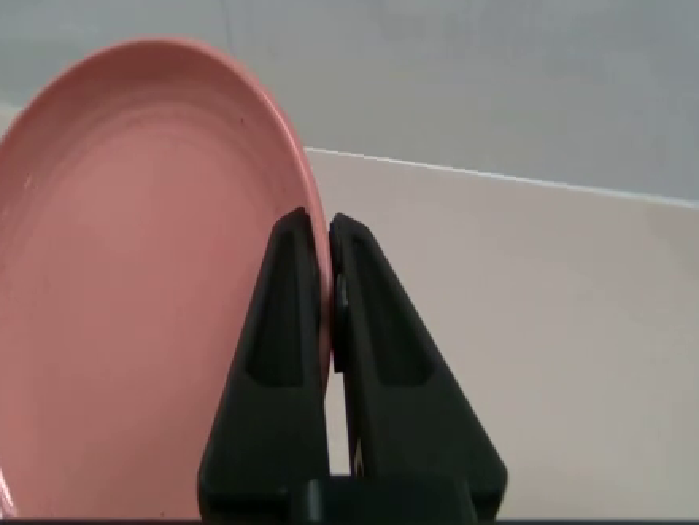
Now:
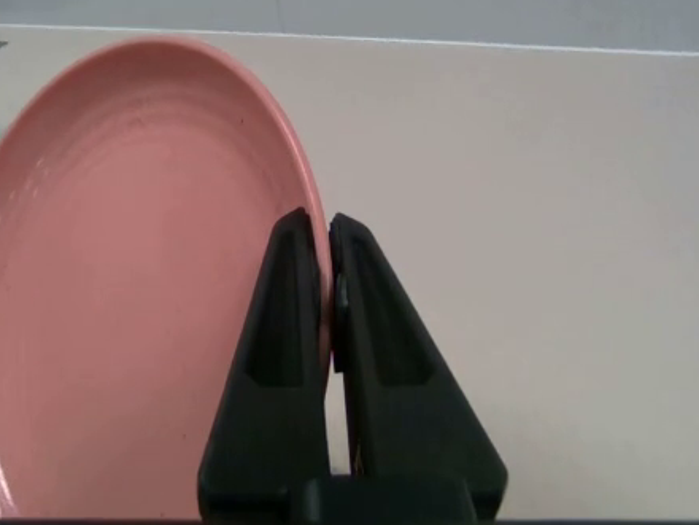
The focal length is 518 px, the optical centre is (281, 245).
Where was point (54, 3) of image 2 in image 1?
[22, 87]
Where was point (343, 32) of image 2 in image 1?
[304, 141]
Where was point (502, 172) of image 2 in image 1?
[448, 331]
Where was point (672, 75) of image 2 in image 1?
[632, 222]
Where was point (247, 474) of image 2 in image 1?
on the gripper
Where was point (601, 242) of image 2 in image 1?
[550, 437]
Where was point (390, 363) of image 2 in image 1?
on the gripper
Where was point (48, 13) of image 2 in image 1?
[16, 95]
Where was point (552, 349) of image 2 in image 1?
out of view
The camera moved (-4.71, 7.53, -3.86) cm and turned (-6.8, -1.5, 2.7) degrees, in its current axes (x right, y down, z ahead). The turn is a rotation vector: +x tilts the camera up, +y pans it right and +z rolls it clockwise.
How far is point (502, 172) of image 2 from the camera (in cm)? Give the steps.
Match in image 1: (448, 331)
Lens distortion: small
Without the rotation = (448, 331) rotated by (6.8, 1.5, -2.7) degrees = (463, 261)
Disparity in y = 261 - 172 = 89 px
Pixels from centre = 261 - 245 = 16 px
Depth = (focal length * move down - pixels from centre * move ahead) / disparity = (518 * 7.53 - 16 * (-3.86)) / 89 = (3900.54 - (-61.76)) / 89 = 3962.3 / 89 = 44.5 cm
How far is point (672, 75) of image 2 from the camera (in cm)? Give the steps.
Match in image 1: (632, 222)
Lens distortion: too large to triangulate
Estimated depth ≈ 49.9 cm
